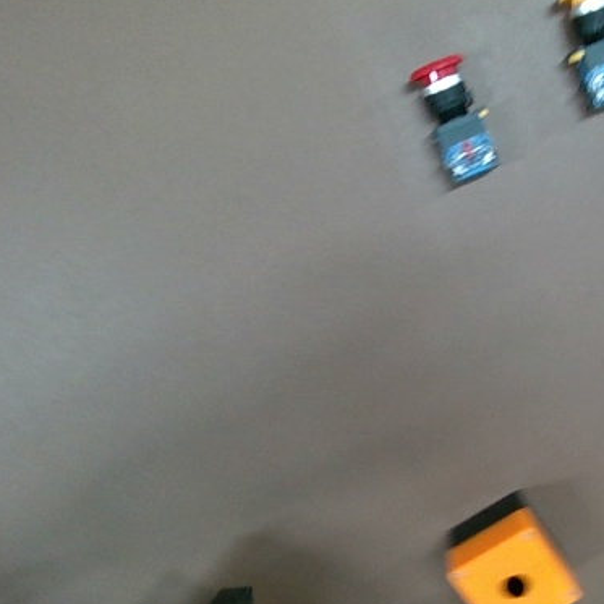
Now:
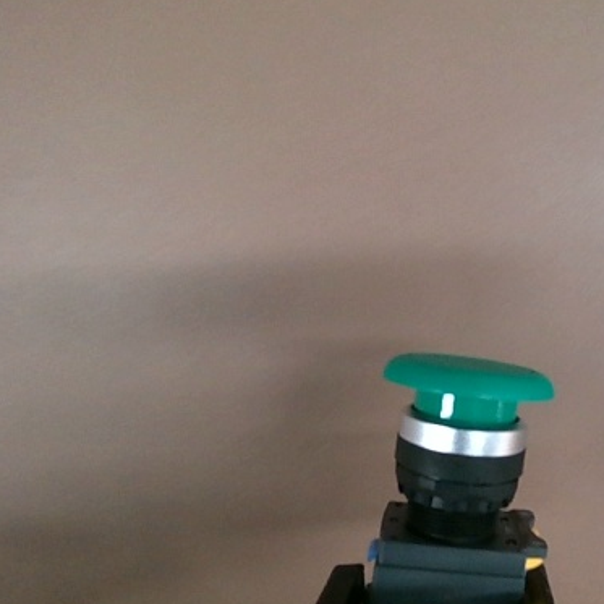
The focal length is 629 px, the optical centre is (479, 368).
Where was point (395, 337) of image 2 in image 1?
[202, 256]
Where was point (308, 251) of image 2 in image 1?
[132, 226]
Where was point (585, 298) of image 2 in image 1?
[295, 193]
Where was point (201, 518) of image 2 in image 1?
[144, 402]
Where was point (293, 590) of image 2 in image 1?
[214, 425]
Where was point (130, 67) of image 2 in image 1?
out of view
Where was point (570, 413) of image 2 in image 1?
[318, 262]
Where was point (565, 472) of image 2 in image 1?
[332, 296]
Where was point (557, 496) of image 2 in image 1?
[334, 312]
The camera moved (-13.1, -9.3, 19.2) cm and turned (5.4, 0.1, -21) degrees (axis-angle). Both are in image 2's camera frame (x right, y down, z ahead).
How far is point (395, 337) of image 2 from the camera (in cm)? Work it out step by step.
In image 1: (202, 256)
Lens distortion: small
Corrected for the turn = (202, 256) rotated by (-5.4, -0.1, 21) degrees = (253, 225)
Parallax in x = 253 - 395 = -142 px
Pixels from centre = 253 - 479 = -226 px
Depth = (focal length * move right - pixels from centre * move ahead) / parallax = (629 * (-13.1) - (-226) * 19.2) / (-142) = (-8239.9 - (-4339.2)) / (-142) = -3900.7 / (-142) = 27.5 cm
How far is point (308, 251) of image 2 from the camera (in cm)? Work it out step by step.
In image 1: (132, 226)
Lens distortion: small
Corrected for the turn = (132, 226) rotated by (-5.4, -0.1, 21) degrees = (201, 174)
Parallax in x = 201 - 308 = -107 px
Pixels from centre = 201 - 479 = -278 px
Depth = (focal length * move right - pixels from centre * move ahead) / parallax = (629 * (-13.1) - (-278) * 19.2) / (-107) = (-8239.9 - (-5337.6)) / (-107) = -2902.3 / (-107) = 27.1 cm
